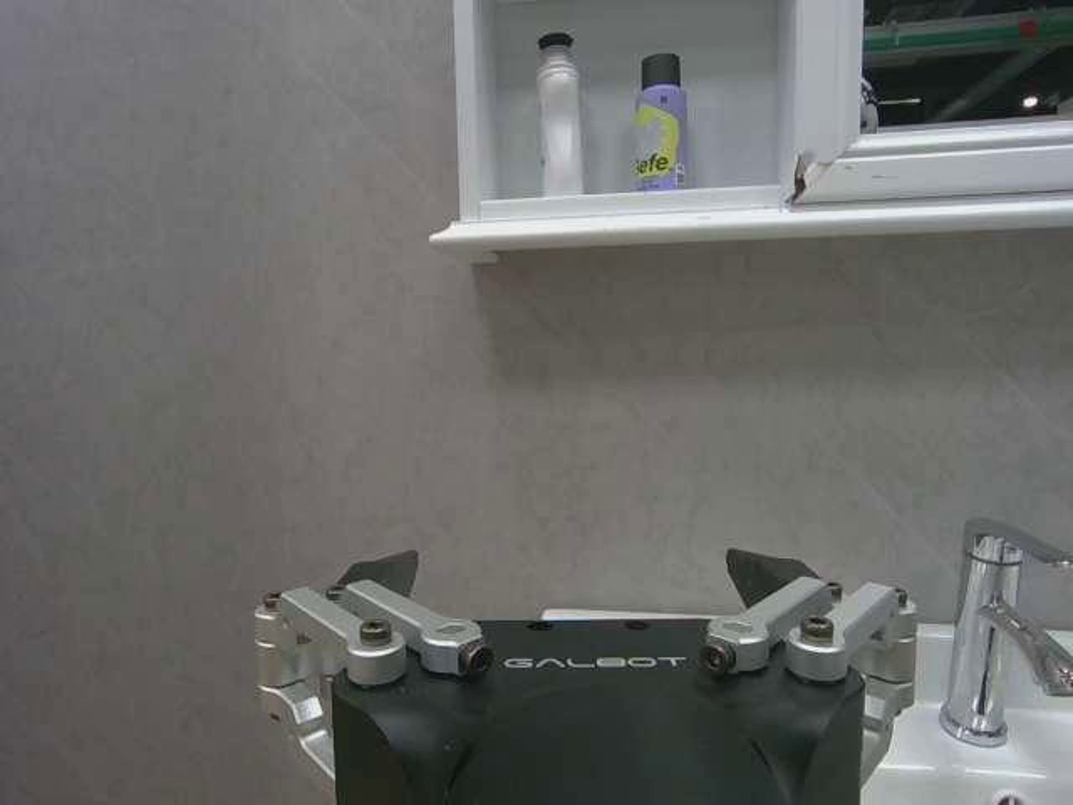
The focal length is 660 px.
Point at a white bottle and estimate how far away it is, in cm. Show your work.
Location: (557, 76)
Opposite edges: (556, 34), (562, 194)
Size in pixels = √((562 - 556)² + (194 - 34)²) = 160 px
True size ≈ 13.7 cm
Depth = focal length × true size / size in pixels = 660 × 13.7 / 160 = 56.5 cm
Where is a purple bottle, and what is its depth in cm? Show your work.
Location: (661, 118)
Opposite edges: (661, 54), (661, 190)
Size in pixels = 190 - 54 = 136 px
True size ≈ 11.0 cm
Depth = focal length × true size / size in pixels = 660 × 11.0 / 136 = 53.4 cm
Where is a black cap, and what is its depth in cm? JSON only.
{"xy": [661, 67], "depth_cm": 53.3}
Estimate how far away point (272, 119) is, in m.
0.652
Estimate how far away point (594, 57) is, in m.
0.638
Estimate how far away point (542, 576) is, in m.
0.680
